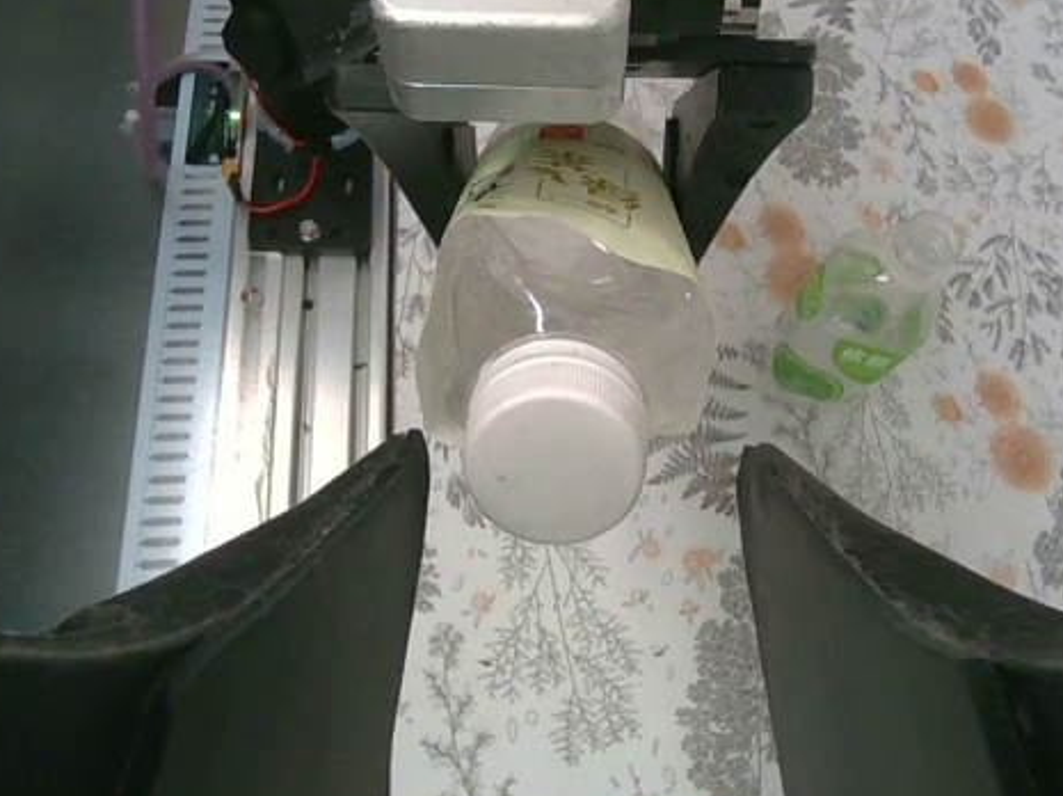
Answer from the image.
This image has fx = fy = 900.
If this picture were rotated 180 degrees, would the small green-tinted bottle @ (856, 314) end up to the right or left of the white cap @ (558, 447)?
left
Sweeping your eyes left to right across the picture, which one do you see second, the white cap @ (558, 447) or the small green-tinted bottle @ (856, 314)?
the small green-tinted bottle
If the small green-tinted bottle @ (856, 314) were laid flat and centered on top of the white cap @ (558, 447), would it overhang the edges?
yes
